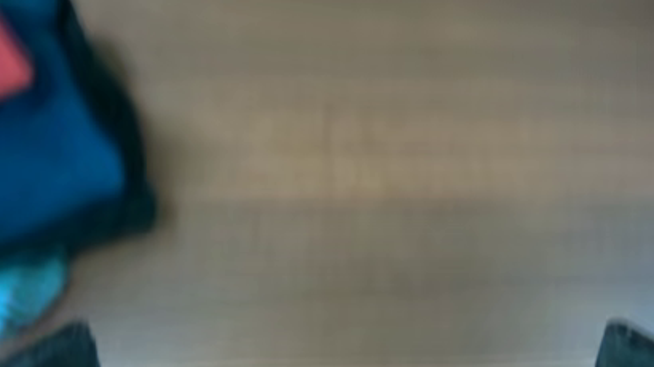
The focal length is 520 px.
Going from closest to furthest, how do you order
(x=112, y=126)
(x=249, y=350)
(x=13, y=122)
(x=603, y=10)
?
(x=13, y=122) → (x=249, y=350) → (x=112, y=126) → (x=603, y=10)

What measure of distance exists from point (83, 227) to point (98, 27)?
0.245m

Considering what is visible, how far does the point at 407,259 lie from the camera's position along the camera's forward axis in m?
0.360

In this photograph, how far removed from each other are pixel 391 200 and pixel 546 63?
0.259m

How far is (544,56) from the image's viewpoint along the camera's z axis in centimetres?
52.7

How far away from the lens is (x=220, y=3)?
0.518 m

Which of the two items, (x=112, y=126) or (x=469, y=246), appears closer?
(x=112, y=126)

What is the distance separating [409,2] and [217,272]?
0.374 m

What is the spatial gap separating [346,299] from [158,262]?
0.123 metres

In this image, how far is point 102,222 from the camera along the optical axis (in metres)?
0.315

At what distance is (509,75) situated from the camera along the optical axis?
0.499 meters

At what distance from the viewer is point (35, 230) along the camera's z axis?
28.7cm

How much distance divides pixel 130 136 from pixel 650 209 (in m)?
0.410

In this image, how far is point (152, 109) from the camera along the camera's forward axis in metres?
0.421

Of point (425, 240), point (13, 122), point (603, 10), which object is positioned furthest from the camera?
point (603, 10)

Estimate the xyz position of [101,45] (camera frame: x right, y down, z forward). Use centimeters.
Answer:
(-19.9, -12.2, 46.1)

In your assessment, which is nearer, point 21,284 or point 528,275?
point 21,284

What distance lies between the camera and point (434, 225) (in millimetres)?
379

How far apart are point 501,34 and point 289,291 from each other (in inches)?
14.75

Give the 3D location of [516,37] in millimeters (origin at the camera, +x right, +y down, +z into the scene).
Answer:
(204, -157, 541)

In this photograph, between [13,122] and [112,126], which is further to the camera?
[112,126]

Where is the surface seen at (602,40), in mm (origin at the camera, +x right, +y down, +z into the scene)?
(310, -161, 560)

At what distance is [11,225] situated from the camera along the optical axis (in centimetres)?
27.7
